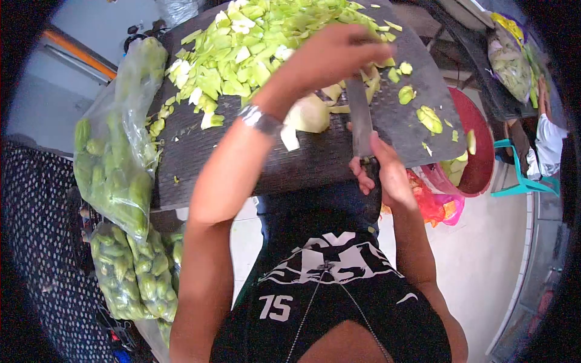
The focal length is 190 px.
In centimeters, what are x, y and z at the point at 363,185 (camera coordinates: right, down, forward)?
(12.9, 0.9, 30.8)

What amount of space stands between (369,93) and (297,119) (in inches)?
6.81

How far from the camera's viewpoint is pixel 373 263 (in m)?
0.265

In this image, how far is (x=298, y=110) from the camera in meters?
0.341

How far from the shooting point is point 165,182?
1.301 ft

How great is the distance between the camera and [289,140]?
0.356m

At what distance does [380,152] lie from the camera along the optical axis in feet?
0.894

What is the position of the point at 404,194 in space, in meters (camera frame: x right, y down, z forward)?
(0.180, 0.023, 0.254)

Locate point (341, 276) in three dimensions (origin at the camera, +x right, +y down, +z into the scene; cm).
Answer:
(8.1, 15.0, 25.6)

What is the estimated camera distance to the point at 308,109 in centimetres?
33.1

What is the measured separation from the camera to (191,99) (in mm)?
392

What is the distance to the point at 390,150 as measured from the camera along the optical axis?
0.914 ft

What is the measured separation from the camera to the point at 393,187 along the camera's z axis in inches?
10.14
